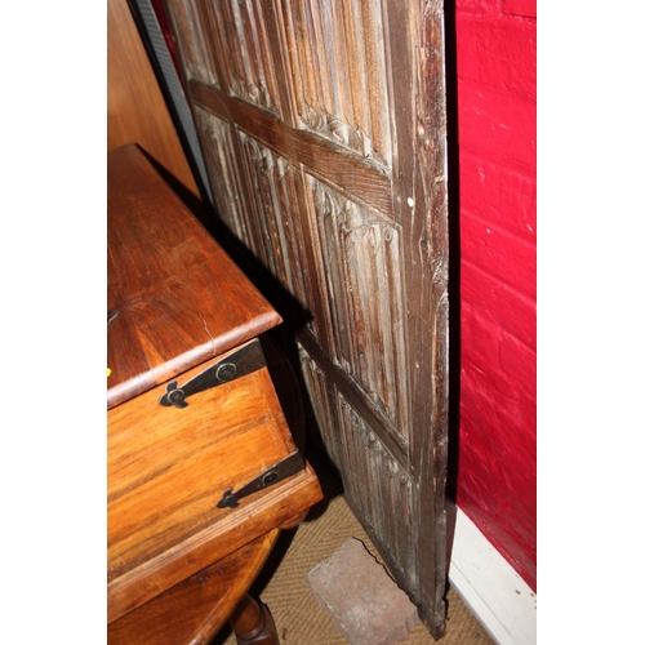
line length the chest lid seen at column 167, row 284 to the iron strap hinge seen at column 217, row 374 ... 6in
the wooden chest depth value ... 35in
